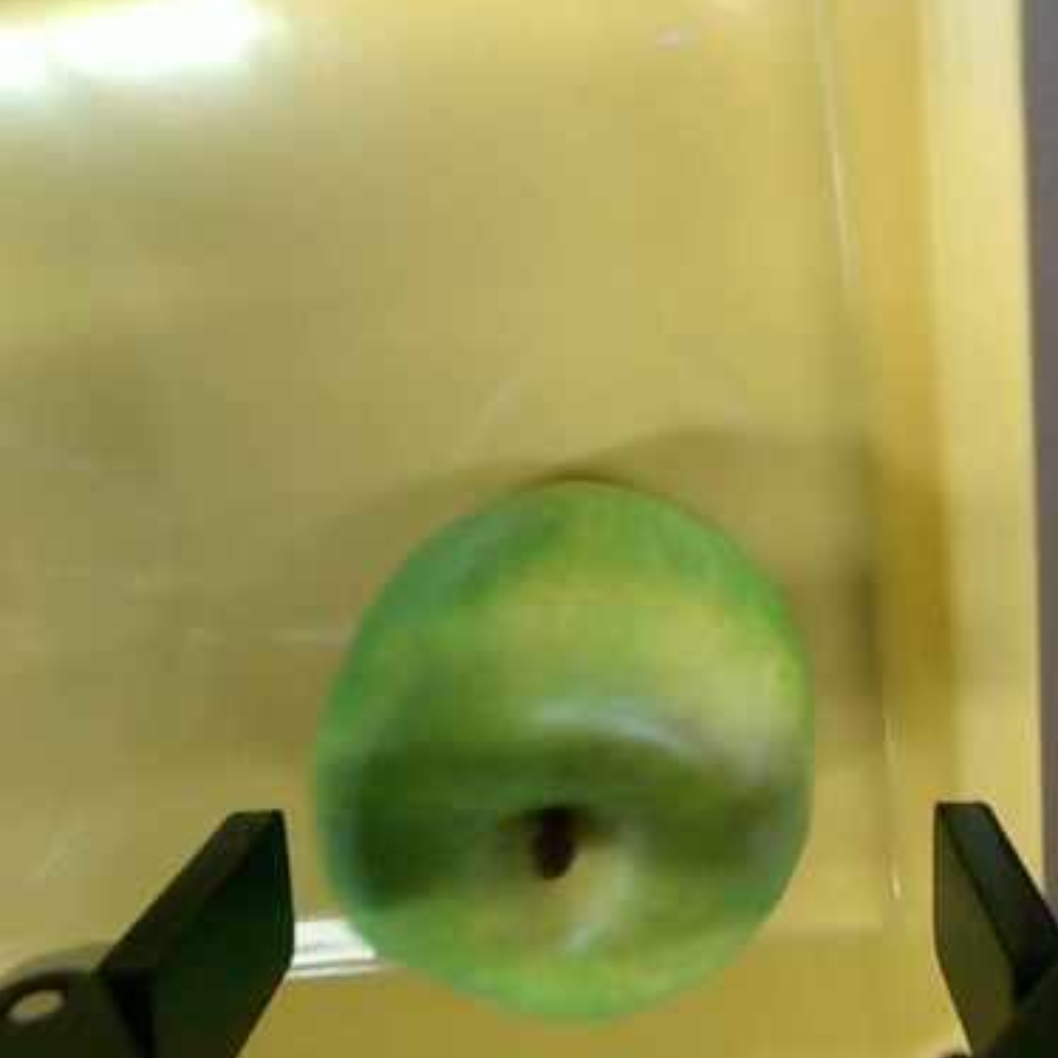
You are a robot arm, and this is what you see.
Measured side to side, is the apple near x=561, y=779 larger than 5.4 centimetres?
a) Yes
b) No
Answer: a
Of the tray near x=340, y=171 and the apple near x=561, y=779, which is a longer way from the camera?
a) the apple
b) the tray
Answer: b
